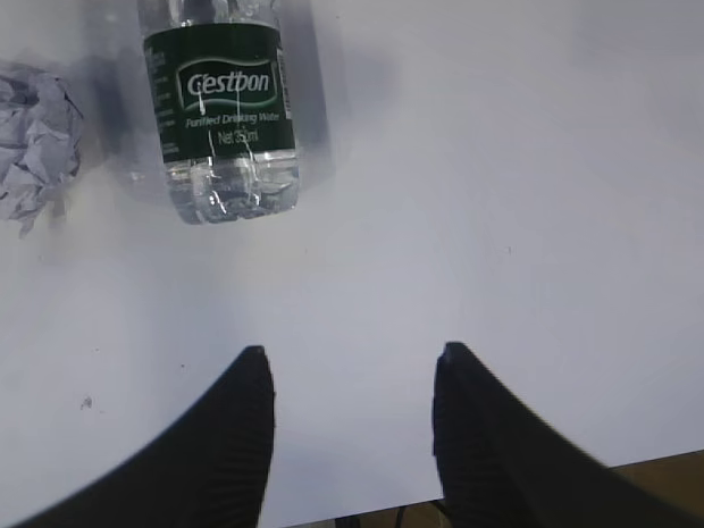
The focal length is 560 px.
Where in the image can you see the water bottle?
(220, 100)

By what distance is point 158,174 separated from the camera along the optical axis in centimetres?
29.4

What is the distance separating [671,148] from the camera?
0.301 m

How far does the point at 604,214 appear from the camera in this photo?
0.307 metres

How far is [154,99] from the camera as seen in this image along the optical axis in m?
0.244

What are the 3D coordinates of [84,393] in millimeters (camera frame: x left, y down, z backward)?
(148, 72, -316)

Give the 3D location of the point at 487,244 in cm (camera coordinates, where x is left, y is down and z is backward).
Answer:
(-7.5, -1.1, -30.8)

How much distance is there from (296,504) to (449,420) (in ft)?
0.857

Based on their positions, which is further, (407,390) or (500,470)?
(407,390)

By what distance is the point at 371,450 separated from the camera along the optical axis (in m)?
0.330

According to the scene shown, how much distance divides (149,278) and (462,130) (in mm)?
187

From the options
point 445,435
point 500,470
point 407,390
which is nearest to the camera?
point 500,470

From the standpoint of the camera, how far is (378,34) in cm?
28.4

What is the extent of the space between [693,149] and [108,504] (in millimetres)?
330

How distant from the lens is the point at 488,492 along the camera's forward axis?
0.081 m

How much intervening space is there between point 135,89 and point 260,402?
9.28 inches

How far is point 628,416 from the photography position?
0.332 meters
